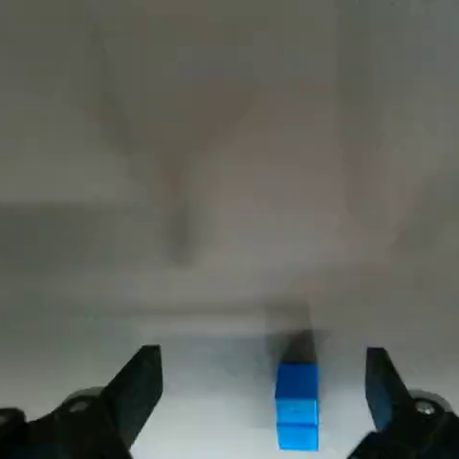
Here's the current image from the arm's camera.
Input: how far to strafe and how far to raise or lower to aim at the blue cube at 297,406
[mm] No need to be exact. Digits only. Use signs: + is right and down.
Output: [+14, +24]
